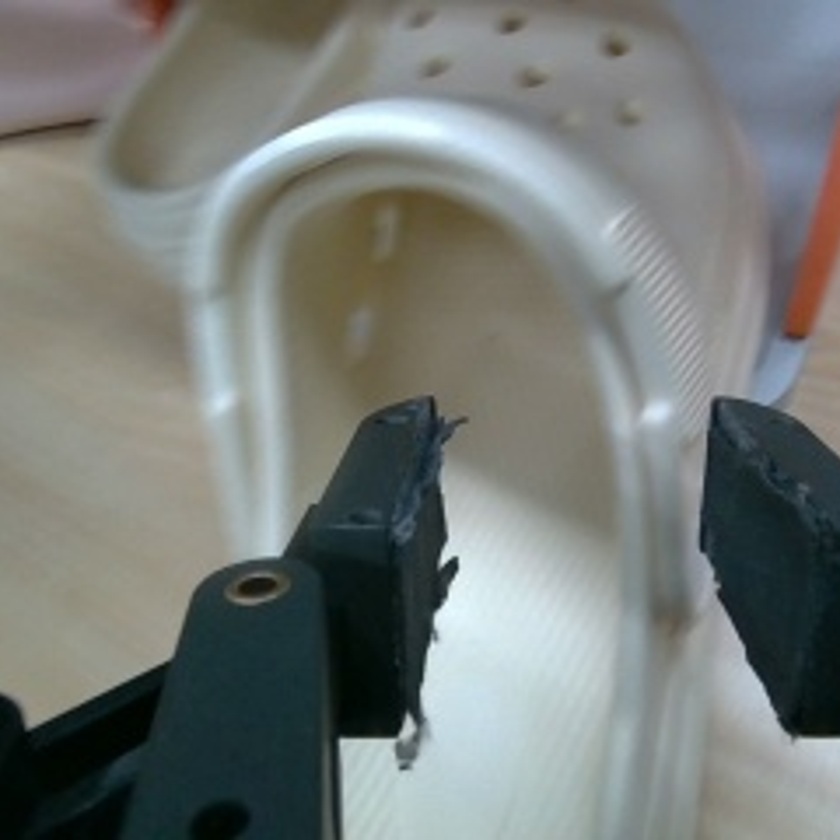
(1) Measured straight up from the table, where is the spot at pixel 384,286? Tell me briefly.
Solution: It's 0.058 m up.
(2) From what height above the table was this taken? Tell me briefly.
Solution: The camera is at 0.190 m.
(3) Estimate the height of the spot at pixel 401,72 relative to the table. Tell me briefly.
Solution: Its height is 0.065 m.
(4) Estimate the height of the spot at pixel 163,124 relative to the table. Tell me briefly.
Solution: It's 0.052 m up.
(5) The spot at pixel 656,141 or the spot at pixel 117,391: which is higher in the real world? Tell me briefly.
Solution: It's the spot at pixel 656,141.
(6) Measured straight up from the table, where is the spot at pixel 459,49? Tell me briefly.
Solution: Its height is 0.070 m.
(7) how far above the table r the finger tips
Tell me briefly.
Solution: I'd estimate 0.089 m.
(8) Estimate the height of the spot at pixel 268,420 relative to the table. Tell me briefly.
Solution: It's 0.060 m up.
